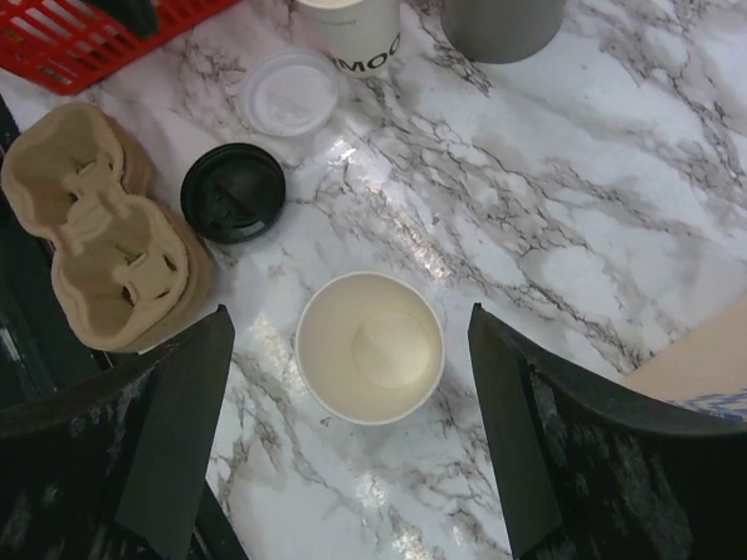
- the white lid at (288, 93) horizontal side vs hand: left
- fingertip distance (the separate black lid at (233, 189)): 322 millimeters
- forward reach from fingertips to the white lid at (288, 93): 330 millimeters
